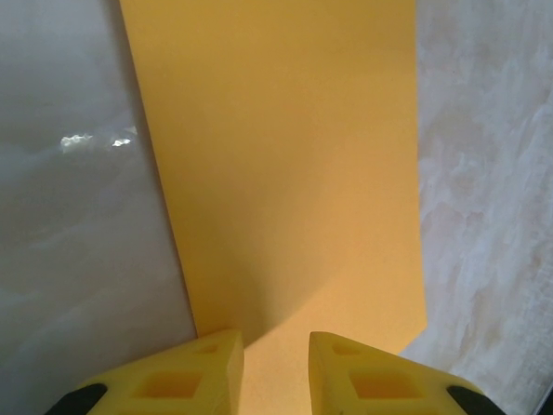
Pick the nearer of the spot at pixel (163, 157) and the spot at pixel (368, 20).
the spot at pixel (163, 157)
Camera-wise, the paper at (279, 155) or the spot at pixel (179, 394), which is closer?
the spot at pixel (179, 394)
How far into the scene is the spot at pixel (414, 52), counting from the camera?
120 mm
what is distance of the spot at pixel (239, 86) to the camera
81 mm
